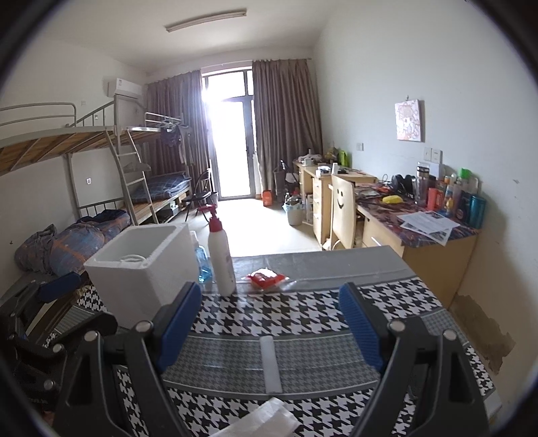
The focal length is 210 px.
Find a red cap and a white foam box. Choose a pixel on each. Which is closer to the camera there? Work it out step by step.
Red cap: at (215, 225), depth ~ 38.7 cm
White foam box: at (144, 269), depth ~ 24.9 cm
Depths: 24.9 < 38.7
Closer: white foam box
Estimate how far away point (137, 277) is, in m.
0.254
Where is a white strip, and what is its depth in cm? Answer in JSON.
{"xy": [270, 363], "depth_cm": 26.4}
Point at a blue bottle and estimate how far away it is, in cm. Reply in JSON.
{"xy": [203, 265], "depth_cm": 48.7}
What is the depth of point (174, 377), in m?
0.236
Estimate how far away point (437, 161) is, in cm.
87.5
